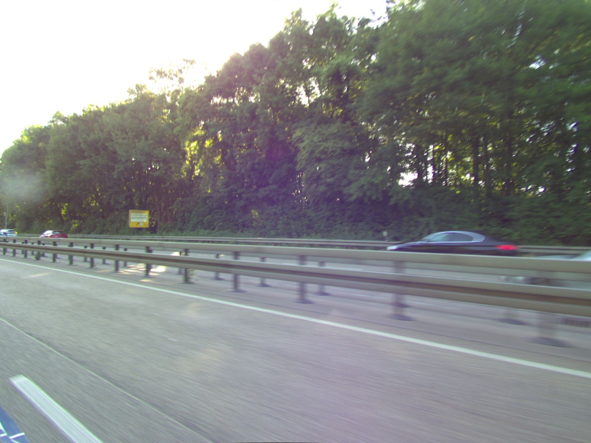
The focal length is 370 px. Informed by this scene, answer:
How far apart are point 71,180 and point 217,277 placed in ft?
142

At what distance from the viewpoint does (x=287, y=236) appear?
29308mm

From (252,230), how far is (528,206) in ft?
69.7

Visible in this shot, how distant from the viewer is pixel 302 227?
29021 millimetres

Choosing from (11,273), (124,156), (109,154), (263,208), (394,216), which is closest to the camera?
(11,273)

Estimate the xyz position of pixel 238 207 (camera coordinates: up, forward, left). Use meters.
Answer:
(1.22, 32.85, 5.10)

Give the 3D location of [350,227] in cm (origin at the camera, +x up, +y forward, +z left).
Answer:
(-40, 2570, -381)

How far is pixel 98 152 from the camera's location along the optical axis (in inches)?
1773

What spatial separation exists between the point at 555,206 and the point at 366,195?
9278 mm

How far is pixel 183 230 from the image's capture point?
134ft

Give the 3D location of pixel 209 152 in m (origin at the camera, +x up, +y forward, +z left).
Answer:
(6.38, 34.64, 8.21)

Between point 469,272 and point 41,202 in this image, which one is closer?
point 469,272

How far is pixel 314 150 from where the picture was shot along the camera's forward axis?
25.7m

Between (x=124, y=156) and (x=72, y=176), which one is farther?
(x=72, y=176)

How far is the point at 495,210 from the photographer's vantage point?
20.7 meters

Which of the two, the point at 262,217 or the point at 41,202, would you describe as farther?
the point at 41,202

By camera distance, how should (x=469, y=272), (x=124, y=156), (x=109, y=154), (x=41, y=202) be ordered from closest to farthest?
1. (x=469, y=272)
2. (x=124, y=156)
3. (x=109, y=154)
4. (x=41, y=202)

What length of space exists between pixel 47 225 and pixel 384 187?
68.7m

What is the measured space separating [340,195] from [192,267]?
1850 cm

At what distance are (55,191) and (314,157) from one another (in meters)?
41.5

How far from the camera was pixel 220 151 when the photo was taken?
35.1 meters

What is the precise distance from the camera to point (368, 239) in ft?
76.0

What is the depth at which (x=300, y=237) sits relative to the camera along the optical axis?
95.5ft
